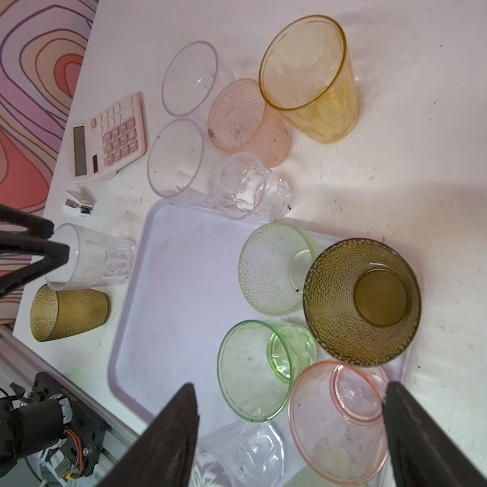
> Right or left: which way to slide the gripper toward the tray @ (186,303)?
left
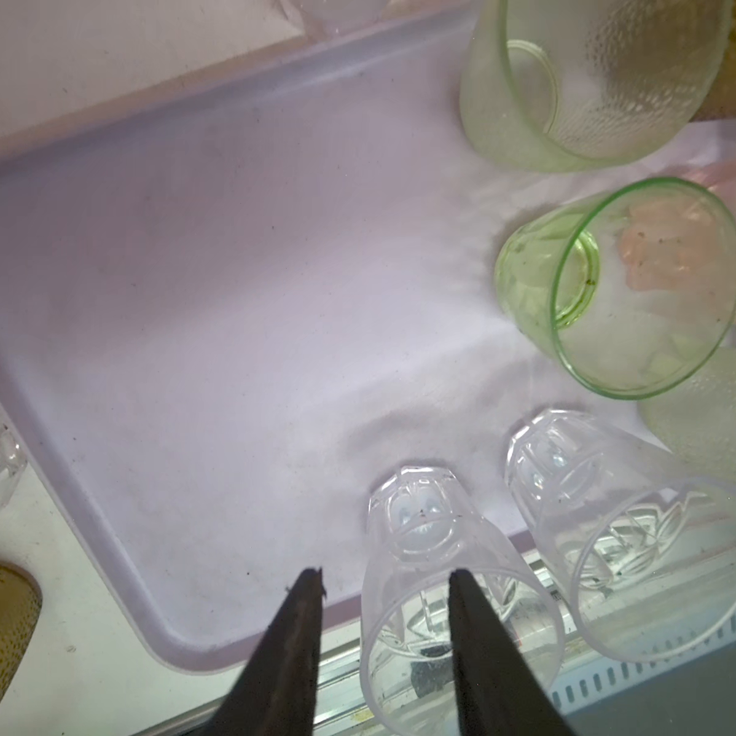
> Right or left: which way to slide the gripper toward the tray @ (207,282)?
left
